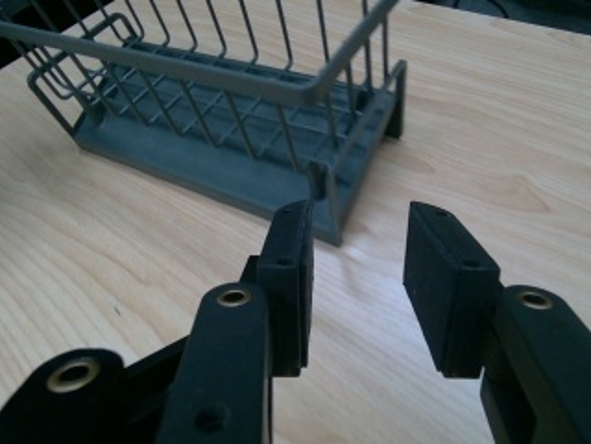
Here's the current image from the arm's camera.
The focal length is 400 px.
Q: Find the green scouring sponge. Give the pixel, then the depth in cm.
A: not visible
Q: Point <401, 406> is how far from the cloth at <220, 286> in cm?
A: not found
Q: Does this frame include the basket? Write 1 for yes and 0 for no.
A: 1
